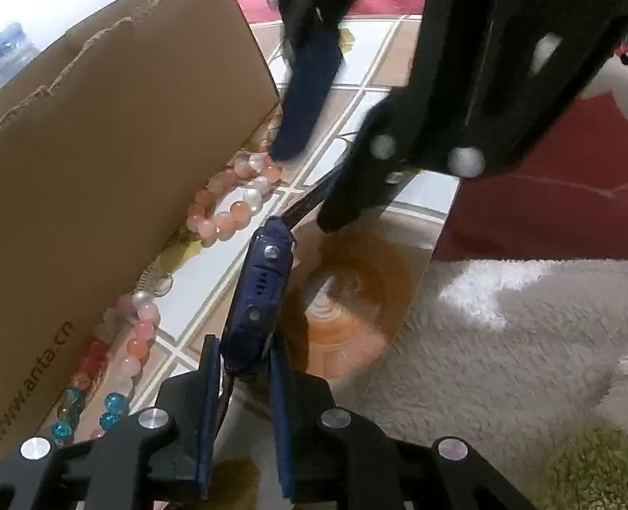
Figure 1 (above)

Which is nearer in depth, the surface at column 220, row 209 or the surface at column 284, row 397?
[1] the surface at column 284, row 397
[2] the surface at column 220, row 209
1
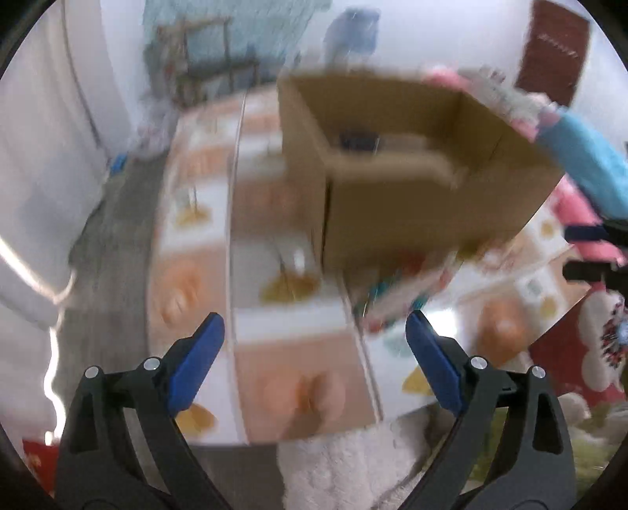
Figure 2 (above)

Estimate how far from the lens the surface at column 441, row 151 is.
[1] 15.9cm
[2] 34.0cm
2
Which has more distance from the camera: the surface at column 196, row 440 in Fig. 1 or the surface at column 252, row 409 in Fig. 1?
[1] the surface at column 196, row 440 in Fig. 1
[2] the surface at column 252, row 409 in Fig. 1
2
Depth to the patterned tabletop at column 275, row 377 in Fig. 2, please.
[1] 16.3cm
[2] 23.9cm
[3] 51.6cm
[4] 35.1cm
1
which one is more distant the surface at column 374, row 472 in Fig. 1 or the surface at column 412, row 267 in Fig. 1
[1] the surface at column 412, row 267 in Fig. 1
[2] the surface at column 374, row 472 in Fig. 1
1
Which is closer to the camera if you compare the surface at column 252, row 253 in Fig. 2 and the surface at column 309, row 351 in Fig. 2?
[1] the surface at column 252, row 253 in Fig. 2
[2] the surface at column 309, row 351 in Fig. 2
2
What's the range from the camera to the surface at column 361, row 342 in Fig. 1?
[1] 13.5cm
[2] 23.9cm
1
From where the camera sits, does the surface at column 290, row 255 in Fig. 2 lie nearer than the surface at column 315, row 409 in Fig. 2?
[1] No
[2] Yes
1
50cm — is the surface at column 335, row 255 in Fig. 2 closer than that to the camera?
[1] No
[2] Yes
2
